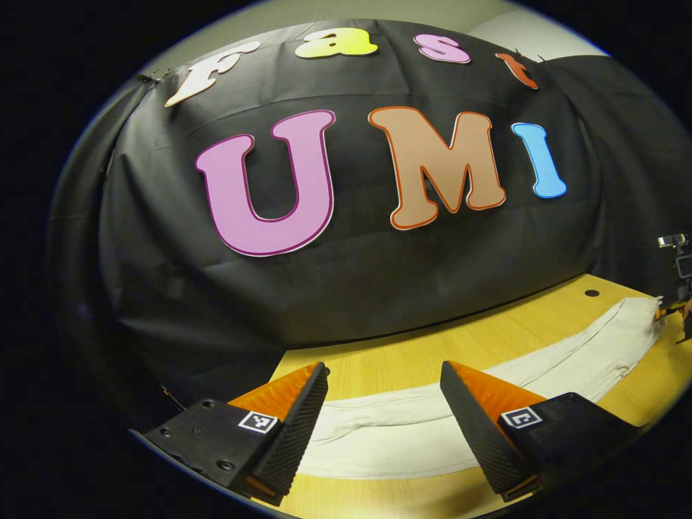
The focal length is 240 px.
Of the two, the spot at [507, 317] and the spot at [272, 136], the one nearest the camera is the spot at [272, 136].
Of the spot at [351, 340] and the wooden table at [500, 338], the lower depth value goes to the wooden table at [500, 338].
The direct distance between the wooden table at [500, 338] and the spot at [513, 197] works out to 39.6 centimetres.
